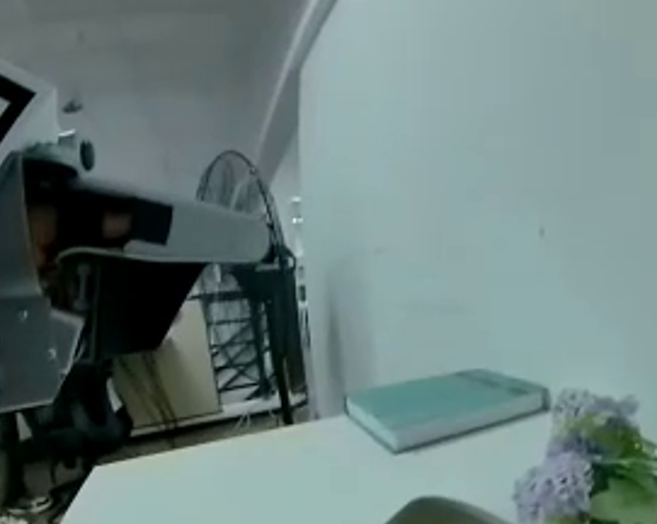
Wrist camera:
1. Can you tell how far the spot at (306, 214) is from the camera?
about 191.0 cm
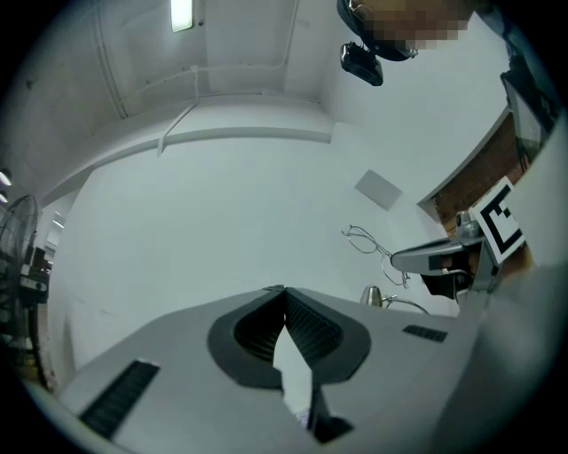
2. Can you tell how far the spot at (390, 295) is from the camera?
about 42.0 cm
